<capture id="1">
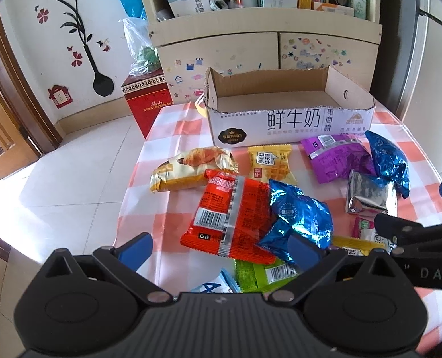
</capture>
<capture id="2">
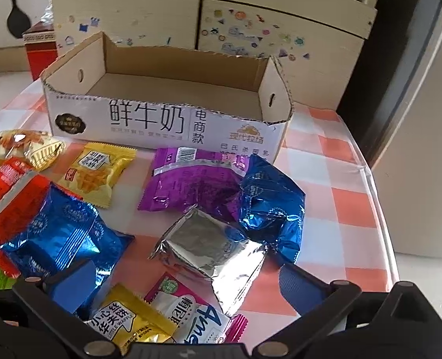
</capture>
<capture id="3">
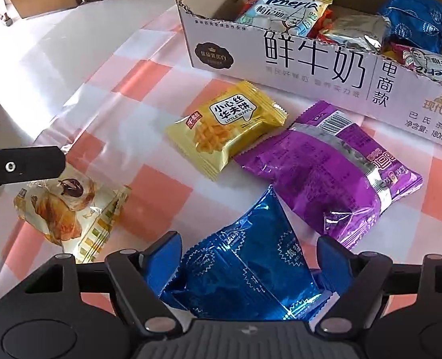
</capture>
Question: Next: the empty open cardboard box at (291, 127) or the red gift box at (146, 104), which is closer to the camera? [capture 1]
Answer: the empty open cardboard box

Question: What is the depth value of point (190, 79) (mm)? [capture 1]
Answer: 451mm

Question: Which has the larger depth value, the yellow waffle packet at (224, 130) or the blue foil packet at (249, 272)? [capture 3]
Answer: the yellow waffle packet

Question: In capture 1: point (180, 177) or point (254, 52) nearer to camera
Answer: point (180, 177)

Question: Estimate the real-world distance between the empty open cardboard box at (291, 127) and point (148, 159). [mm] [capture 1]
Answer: 249mm

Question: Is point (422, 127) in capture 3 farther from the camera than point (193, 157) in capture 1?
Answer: no

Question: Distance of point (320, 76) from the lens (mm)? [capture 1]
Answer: 416mm

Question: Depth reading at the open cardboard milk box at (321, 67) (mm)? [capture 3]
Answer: 209mm

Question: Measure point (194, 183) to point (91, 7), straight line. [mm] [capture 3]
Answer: 1340mm

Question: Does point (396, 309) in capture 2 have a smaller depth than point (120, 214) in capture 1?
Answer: yes

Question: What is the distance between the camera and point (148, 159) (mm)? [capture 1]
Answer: 361mm

